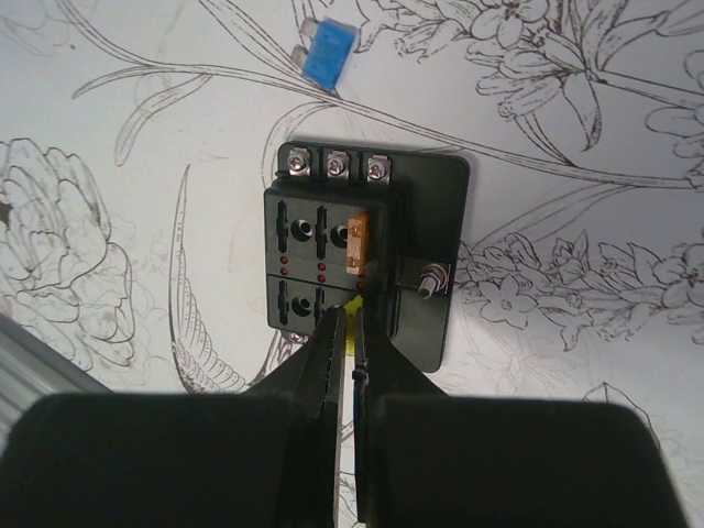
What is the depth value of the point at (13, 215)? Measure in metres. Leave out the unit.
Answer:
0.230
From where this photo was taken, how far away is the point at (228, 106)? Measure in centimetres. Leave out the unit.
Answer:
16.7
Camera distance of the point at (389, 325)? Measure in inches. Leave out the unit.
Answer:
6.4
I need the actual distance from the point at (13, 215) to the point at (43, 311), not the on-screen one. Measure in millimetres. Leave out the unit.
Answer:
58
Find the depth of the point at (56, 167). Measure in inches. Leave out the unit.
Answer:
8.2
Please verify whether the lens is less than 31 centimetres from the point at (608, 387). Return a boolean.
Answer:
true
